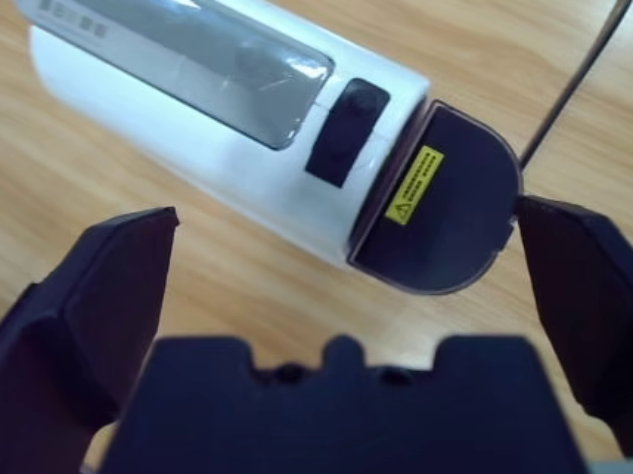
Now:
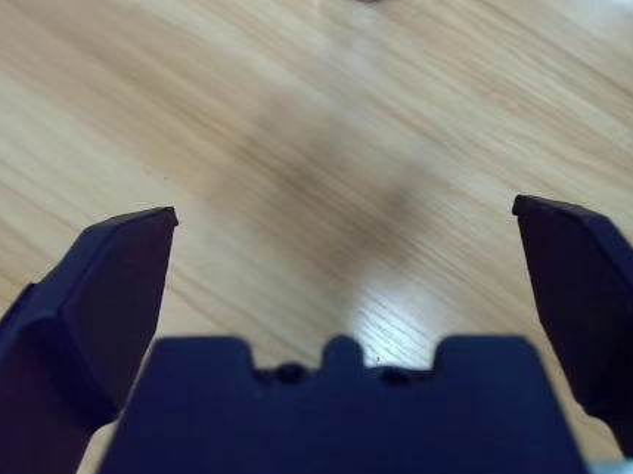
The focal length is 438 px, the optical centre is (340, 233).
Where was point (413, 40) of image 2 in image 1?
[439, 308]
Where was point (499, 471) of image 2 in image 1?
on the gripper
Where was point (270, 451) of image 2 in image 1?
on the gripper
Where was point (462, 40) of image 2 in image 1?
[470, 305]
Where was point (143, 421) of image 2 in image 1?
on the gripper
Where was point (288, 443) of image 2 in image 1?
on the gripper
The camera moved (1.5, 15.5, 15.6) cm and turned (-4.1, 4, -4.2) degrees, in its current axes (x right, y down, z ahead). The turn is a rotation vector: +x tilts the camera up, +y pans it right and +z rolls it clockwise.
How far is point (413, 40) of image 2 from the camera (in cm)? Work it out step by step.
Match in image 1: (439, 308)
Lens distortion: small
Corrected for the turn = (439, 308) rotated by (4.1, -4, 4.2) degrees = (402, 281)
Shift in y = 281 - 40 = 241 px
Pixels from centre = 281 - 233 = 48 px
Depth = (focal length × move down - pixels from centre × move ahead) / shift = (438 × 15.5 - 48 × 15.6) / 241 = (6789 - 748.8) / 241 = 6040.2 / 241 = 25.1 cm
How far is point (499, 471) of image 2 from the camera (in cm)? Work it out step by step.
Match in image 1: it moves with the camera, so can't triangulate
Depth ≈ 4.4 cm
